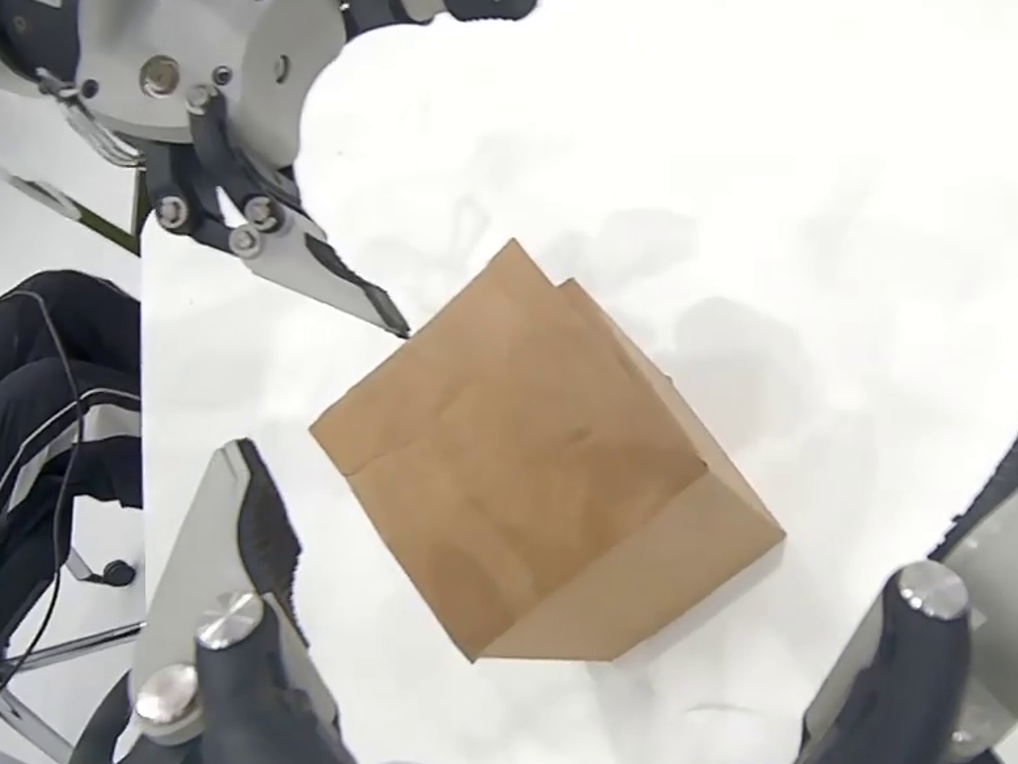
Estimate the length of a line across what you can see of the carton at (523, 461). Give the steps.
Actual span: about 13.0 cm
Edges: (421, 328), (655, 633)
Apparent span = sqrt((655 - 421)^2 + (633 - 328)^2) = 384 px
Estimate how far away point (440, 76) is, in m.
0.447
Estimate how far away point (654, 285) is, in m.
0.288
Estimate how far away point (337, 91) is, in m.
0.517
